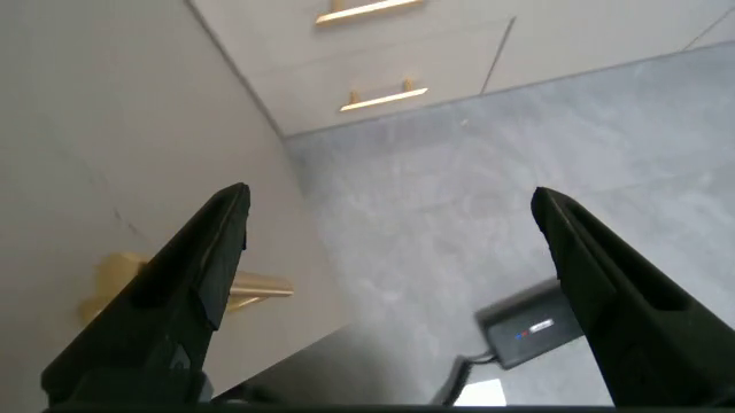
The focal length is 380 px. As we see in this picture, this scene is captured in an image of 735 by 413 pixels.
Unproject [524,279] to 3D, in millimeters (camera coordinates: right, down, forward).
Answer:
(322, 151, 754)

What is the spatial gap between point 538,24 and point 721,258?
1.977 feet

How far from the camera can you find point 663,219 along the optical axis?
29.61 inches

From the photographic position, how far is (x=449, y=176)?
809mm

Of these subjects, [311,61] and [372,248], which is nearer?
[311,61]

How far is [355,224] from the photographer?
804 millimetres

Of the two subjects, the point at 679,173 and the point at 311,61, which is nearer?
the point at 311,61

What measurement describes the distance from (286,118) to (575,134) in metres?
0.615

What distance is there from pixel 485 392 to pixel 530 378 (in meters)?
0.089

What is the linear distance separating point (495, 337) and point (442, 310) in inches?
4.40

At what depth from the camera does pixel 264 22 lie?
1.432ft

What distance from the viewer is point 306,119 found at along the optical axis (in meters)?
0.670

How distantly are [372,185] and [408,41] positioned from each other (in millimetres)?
346

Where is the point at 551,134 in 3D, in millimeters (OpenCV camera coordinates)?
(407, -154, 810)

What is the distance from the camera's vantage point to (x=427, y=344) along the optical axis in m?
0.745

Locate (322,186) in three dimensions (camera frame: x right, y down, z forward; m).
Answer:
(-0.095, -0.041, 0.823)

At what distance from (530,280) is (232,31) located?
682 mm

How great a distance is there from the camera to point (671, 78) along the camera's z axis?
82.7 centimetres

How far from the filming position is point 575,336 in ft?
2.211

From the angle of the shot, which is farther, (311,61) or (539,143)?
(539,143)

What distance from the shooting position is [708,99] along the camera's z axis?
80.4 centimetres
